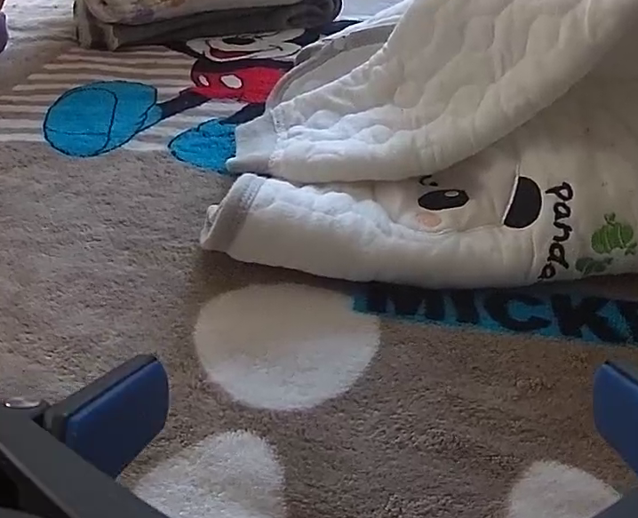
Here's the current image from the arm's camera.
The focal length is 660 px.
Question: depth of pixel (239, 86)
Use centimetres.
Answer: 45.3 cm

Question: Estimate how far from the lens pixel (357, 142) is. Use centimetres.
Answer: 31.5 cm

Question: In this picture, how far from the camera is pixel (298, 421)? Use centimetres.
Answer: 21.9 cm

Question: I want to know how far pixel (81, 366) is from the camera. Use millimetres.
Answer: 232 mm

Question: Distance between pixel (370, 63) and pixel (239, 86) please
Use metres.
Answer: 0.127 m

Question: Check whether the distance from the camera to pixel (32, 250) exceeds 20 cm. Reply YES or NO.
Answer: YES

